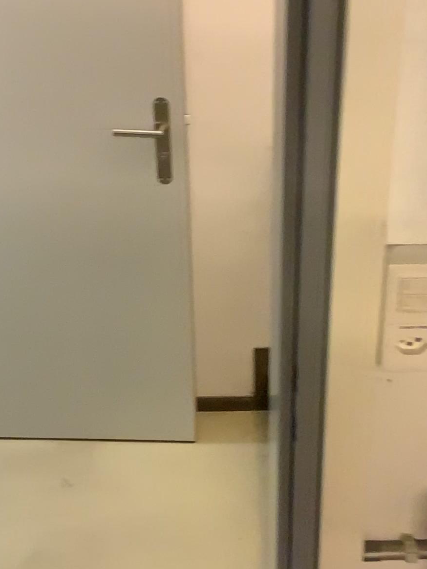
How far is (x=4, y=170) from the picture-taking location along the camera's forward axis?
215 cm

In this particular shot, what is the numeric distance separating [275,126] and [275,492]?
0.85m

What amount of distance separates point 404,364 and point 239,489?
1.47 metres

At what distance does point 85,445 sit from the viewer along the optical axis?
8.16 ft

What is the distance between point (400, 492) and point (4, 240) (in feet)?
5.02

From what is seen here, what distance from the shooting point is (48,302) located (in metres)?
2.32

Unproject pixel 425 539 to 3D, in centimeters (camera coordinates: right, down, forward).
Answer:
(29, 35, 106)

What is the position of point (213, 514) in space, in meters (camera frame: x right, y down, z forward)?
(0.00, 0.64, 2.18)

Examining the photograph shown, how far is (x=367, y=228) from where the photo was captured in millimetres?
832

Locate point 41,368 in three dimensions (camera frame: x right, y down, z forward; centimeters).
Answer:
(-52, 25, 242)

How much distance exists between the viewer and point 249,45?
212 centimetres

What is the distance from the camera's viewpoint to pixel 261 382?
8.41 feet

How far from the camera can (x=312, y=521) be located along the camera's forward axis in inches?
39.8

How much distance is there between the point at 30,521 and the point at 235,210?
1050 mm

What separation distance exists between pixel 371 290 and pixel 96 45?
136 cm

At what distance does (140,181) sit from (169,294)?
0.35m

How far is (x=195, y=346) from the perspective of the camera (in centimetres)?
250

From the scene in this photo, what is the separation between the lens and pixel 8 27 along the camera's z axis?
1.98 meters
